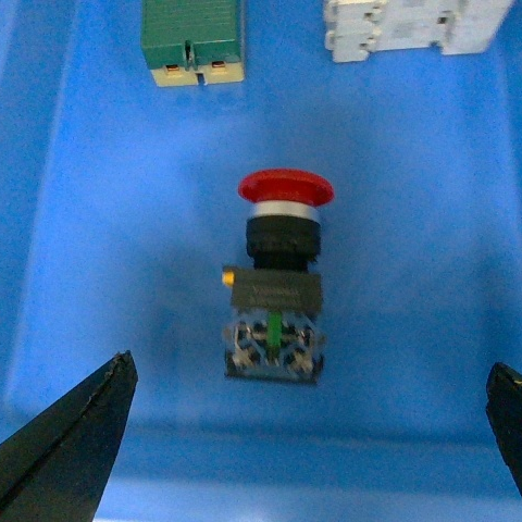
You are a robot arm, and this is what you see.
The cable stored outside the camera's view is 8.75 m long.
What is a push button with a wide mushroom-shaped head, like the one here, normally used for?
Stopping a machine in an emergency
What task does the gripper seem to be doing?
It seems to be getting ready to pick up a part from the surface below.
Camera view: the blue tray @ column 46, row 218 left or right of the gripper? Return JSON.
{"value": "left"}
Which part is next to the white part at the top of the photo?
The green part
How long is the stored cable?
8.75 m
